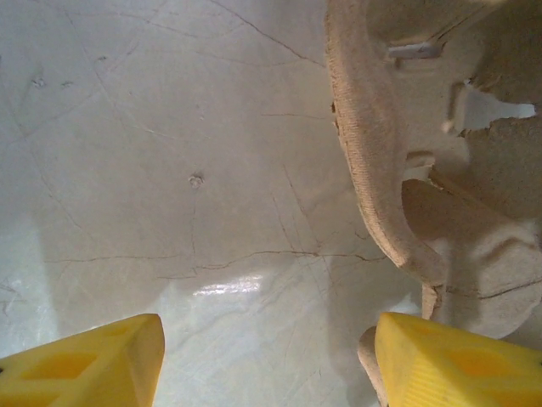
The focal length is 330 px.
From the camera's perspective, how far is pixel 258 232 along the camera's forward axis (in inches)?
4.76

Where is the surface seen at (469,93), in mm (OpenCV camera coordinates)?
(81, -45, 137)

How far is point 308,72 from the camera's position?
0.116 meters

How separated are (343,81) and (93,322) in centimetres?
10.4

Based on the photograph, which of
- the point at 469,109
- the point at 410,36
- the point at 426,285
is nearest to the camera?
the point at 426,285

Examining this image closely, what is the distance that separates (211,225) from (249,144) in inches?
1.20

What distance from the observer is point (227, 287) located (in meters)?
0.120

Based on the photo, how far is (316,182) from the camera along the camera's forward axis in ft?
0.412

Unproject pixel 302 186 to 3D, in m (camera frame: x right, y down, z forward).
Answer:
(0.012, -0.006, 0.124)

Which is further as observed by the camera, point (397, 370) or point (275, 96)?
point (275, 96)

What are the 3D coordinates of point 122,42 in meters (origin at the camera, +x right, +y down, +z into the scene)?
(-0.043, -0.046, 0.095)

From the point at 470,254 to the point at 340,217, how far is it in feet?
0.153

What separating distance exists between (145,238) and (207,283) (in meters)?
0.027

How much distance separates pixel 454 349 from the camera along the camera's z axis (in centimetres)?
6.9

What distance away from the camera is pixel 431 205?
11.3 centimetres

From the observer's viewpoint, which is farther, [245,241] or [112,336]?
[245,241]

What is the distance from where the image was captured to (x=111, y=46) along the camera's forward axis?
0.094m

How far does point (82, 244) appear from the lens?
0.330ft

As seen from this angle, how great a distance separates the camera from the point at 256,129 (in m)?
0.113

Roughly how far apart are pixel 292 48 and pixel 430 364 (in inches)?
3.92

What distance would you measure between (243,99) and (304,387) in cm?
11.9

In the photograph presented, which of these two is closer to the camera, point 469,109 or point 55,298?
point 55,298

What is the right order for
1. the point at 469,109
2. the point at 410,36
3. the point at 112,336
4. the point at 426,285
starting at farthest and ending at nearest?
the point at 469,109, the point at 410,36, the point at 426,285, the point at 112,336
